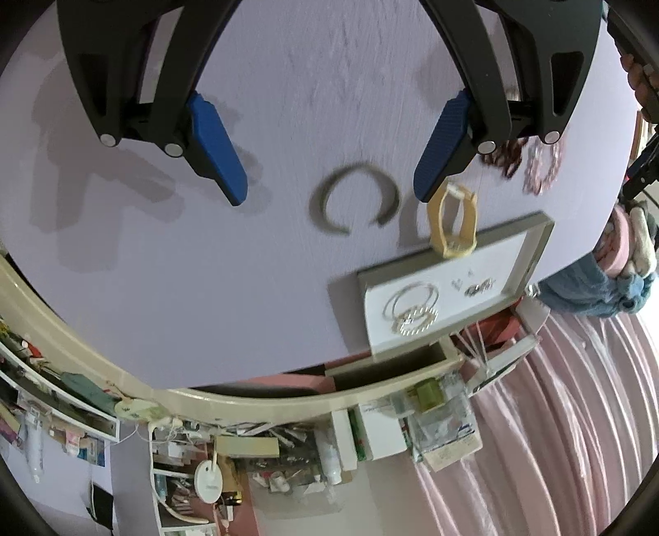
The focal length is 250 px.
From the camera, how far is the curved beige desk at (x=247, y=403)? 20.9 inches
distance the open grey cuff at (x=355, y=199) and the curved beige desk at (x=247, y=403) 21.7 inches
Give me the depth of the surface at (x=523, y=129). 2.4 inches
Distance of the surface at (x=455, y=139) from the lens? 2.7 inches
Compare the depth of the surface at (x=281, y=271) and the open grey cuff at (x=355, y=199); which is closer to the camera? the open grey cuff at (x=355, y=199)
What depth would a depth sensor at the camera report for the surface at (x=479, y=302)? 15.4 inches
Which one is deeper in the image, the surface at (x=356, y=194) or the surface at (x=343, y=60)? the surface at (x=356, y=194)
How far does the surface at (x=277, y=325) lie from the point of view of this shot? 11.8 inches
